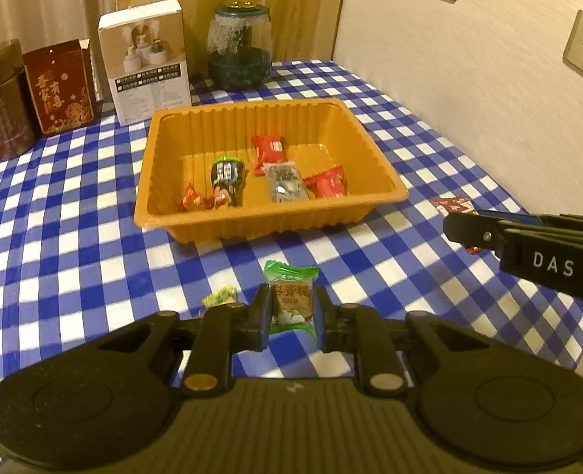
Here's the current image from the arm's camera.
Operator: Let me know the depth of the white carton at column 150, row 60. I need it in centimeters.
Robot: It's 39.9 centimeters away.
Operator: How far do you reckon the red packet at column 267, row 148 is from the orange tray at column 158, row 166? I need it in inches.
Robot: Best guess: 5.7 inches.
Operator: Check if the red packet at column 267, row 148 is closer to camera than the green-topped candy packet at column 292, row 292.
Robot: Nope
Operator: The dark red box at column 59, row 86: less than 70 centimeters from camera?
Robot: Yep
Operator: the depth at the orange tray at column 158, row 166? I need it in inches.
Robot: Approximately 12.7 inches.
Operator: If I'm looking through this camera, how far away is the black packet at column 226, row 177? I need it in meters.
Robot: About 0.371 meters.
